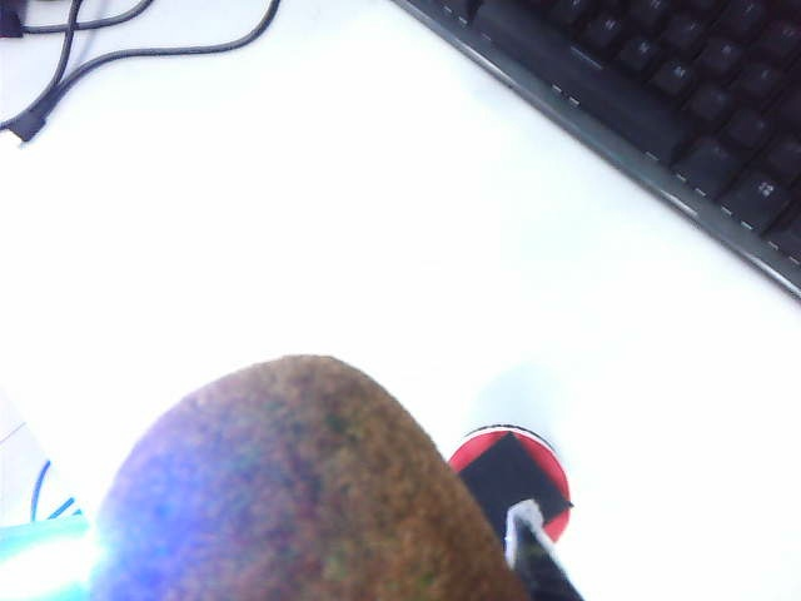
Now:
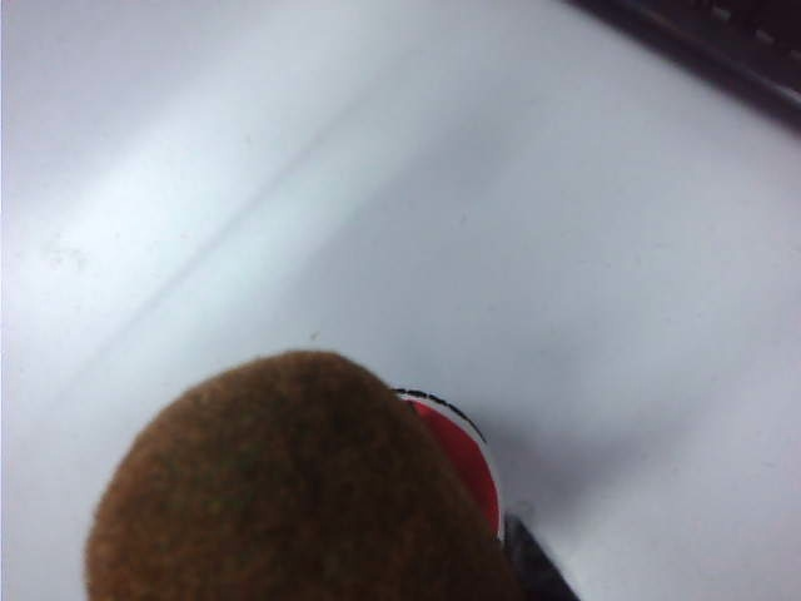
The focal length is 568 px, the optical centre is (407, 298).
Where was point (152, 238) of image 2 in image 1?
[347, 309]
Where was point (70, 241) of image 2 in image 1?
[293, 305]
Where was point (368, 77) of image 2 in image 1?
[500, 219]
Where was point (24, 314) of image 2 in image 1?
[259, 349]
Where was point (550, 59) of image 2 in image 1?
[624, 221]
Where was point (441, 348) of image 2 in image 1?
[533, 405]
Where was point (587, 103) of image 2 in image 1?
[647, 253]
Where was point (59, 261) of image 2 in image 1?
[285, 317]
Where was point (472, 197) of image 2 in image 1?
[563, 307]
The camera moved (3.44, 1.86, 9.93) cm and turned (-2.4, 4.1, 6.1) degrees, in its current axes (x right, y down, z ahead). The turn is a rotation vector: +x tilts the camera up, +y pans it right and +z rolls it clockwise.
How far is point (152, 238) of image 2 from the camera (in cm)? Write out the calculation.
In image 1: (347, 309)
Lens distortion: small
Without the rotation = (347, 309) rotated by (2.4, -4.1, -6.1) degrees = (306, 294)
Shift in x = 306 − 152 = 154 px
Pixels from centre = 306 − 407 = -101 px
Depth = (focal length × move right − pixels from centre × move ahead) ÷ shift = (568 × 3.44 − (-101) × 9.93) ÷ 154 = (1953.92 − (-1002.93)) ÷ 154 = 2956.85 ÷ 154 = 19.2 cm
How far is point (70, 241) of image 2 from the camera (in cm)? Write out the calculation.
In image 1: (293, 305)
Lens distortion: small
Without the rotation = (293, 305) rotated by (2.4, -4.1, -6.1) degrees = (250, 296)
Shift in x = 250 − 70 = 180 px
Pixels from centre = 250 − 407 = -157 px
Depth = (focal length × move right − pixels from centre × move ahead) ÷ shift = (568 × 3.44 − (-157) × 9.93) ÷ 180 = (1953.92 − (-1559.01)) ÷ 180 = 3512.93 ÷ 180 = 19.5 cm
